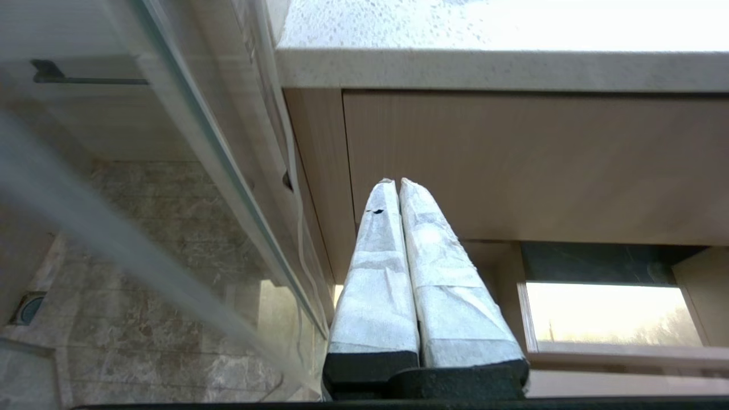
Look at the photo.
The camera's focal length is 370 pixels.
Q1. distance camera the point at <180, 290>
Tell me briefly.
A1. Along the camera's viewing axis, the point at <180, 290> is 9.6 inches out.

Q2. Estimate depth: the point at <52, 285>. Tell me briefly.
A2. The camera sees the point at <52, 285> at a depth of 37.8 inches.

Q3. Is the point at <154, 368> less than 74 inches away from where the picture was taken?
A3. Yes

